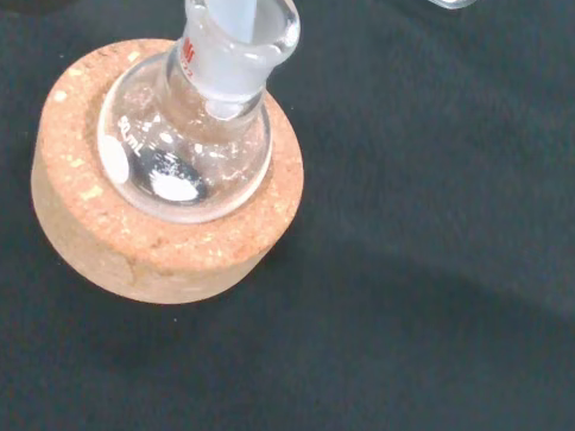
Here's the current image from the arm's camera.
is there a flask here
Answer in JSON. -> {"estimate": true}
